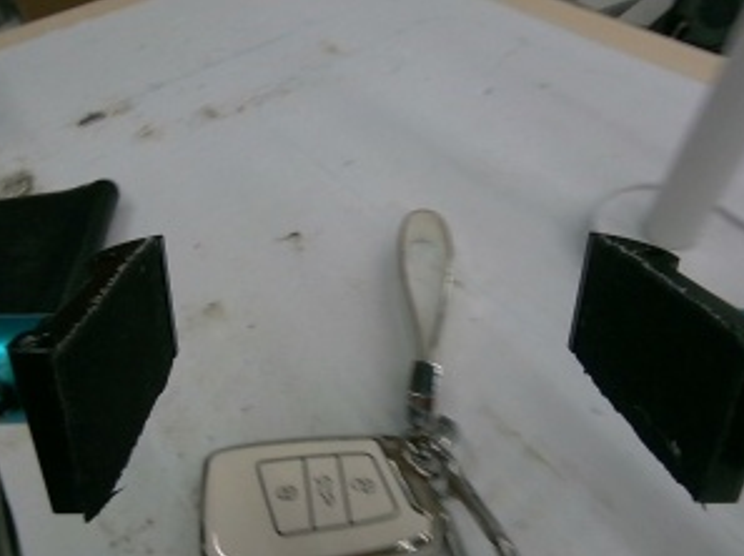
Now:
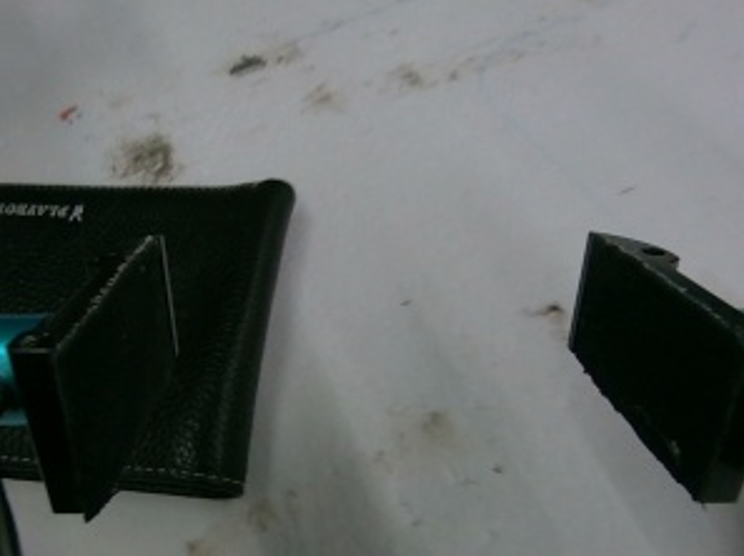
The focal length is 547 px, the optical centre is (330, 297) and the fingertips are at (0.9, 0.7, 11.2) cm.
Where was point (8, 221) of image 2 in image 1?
out of view
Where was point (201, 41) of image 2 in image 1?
[56, 106]
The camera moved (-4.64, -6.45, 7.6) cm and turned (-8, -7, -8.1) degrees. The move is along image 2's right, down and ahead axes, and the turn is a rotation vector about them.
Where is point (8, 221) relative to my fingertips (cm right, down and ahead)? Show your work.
Match in image 1: out of view, so can't triangulate
Estimated depth ≈ 18.1 cm
Right of the camera = (x - centre x) · depth / focal length = (8 - 330) · 18.1 / 547 = -10.7 cm
Down from the camera = (y - centre y) · depth / focal length = (221 - 297) · 18.1 / 547 = -2.5 cm
From the fingertips = (right, down, depth) - fingertips = (-10.7, -2.5, 18.1) - (0.9, 0.7, 11.2) = (-11.6, -3.2, 6.9) cm
Is that point where the fingertips would close? no
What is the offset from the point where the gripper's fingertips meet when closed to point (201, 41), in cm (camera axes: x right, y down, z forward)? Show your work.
Match in image 1: (56, 106)
Lens distortion: small
Without the rotation = (56, 106) rotated by (8, 7, 8.1) degrees = (155, -6)
Parallax in y = -6 - 41 = -47 px
Pixels from centre = -6 - 297 = -303 px
Depth = (focal length · move down - pixels from centre · move ahead) / parallax = (547 · (-6.45) - (-303) · 7.6) / (-47) = (-3528.15 - (-2302.8)) / (-47) = -1225.35 / (-47) = 26.1 cm
Right of the camera = (x - centre x) · depth / focal length = (201 - 330) · 26.1 / 547 = -6.2 cm
Down from the camera = (y - centre y) · depth / focal length = (41 - 297) · 26.1 / 547 = -12.2 cm
From the fingertips = (right, down, depth) - fingertips = (-6.2, -12.2, 26.1) - (0.9, 0.7, 11.2) = (-7.1, -12.9, 14.9) cm
Is that point where the fingertips would close? no
